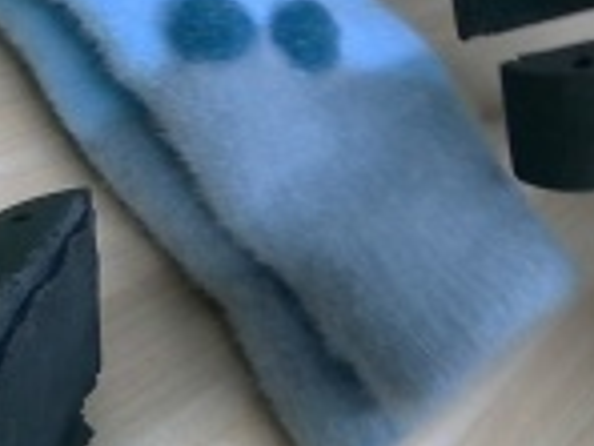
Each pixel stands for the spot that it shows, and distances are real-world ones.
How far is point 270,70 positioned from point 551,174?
0.048m

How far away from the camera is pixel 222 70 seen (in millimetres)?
125

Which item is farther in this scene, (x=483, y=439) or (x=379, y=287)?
(x=483, y=439)

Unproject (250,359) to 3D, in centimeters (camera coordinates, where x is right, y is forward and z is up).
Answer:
(-0.7, 13.2, -2.0)

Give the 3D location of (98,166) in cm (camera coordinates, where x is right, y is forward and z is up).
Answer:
(-3.0, 12.9, 0.8)

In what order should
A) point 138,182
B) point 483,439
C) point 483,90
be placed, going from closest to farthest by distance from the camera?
1. point 138,182
2. point 483,439
3. point 483,90

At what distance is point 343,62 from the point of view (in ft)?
0.461

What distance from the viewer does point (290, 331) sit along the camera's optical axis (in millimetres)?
130

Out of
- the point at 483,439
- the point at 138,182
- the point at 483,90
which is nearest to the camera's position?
the point at 138,182

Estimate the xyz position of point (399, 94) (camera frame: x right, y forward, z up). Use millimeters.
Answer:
(17, 146, 22)

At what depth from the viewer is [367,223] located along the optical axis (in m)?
0.133

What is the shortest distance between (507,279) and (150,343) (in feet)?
0.187

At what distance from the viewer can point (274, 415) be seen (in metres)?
0.141

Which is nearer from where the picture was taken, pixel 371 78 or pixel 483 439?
pixel 371 78

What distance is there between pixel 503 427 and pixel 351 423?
59 mm

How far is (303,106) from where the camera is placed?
0.434 feet

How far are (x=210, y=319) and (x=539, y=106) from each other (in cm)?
6.1

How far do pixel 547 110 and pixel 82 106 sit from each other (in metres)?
0.069

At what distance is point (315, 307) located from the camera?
0.128 m

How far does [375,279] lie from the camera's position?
0.427 ft

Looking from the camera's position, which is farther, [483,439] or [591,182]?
[483,439]

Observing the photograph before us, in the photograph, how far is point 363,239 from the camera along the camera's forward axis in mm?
131

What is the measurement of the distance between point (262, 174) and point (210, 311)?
27mm
